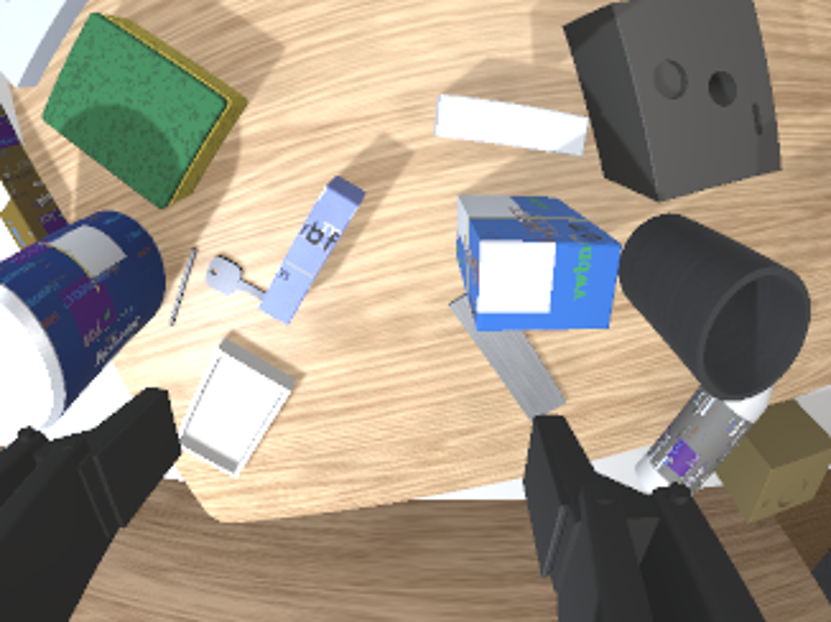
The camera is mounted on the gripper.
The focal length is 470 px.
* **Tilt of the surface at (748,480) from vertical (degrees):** 0°
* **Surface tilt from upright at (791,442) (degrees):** 0°
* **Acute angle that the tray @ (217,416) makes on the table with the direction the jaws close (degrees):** 56°
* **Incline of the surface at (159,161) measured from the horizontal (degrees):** 0°
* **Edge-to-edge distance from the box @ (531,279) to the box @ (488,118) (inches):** 1.0 inches
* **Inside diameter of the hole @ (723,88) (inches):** 0.6 inches
